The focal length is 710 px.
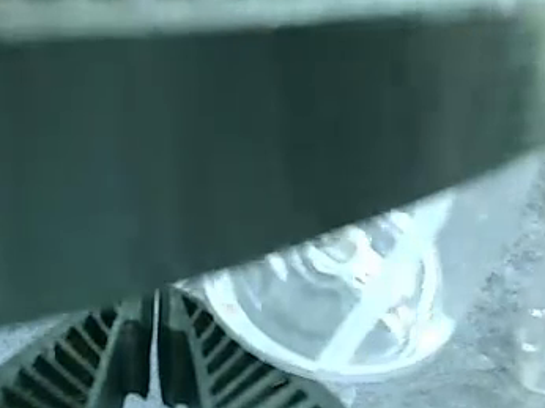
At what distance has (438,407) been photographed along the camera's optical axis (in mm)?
213

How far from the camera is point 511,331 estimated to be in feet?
0.762

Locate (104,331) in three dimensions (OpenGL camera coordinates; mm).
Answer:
(-25, -19, -106)

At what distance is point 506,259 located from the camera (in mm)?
252

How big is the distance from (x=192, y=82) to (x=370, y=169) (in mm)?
16

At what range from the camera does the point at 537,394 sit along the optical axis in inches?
8.60

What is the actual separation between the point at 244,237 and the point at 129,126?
0.040 feet

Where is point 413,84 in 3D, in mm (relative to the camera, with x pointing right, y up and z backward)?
(10, 9, -54)

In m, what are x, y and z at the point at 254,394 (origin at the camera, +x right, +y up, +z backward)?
(-0.003, -0.026, -0.099)

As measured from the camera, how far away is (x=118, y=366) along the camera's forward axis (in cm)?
10.6

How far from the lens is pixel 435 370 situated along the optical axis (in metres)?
0.221

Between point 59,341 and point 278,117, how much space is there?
65 millimetres

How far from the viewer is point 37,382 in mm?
94

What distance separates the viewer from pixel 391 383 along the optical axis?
0.217 metres

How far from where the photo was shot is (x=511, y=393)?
8.59 inches
